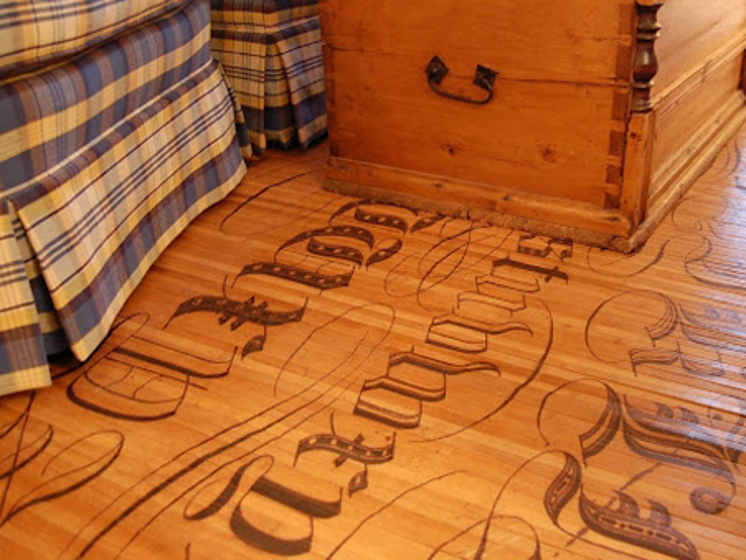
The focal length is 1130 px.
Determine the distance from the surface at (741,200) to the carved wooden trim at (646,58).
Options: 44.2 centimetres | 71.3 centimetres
44.2 centimetres
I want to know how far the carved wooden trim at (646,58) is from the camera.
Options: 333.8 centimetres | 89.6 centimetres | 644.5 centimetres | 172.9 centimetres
172.9 centimetres
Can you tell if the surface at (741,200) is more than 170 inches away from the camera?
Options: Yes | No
No
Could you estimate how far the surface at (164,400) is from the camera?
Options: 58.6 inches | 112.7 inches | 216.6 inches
58.6 inches
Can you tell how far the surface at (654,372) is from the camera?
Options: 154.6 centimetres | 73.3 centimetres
154.6 centimetres
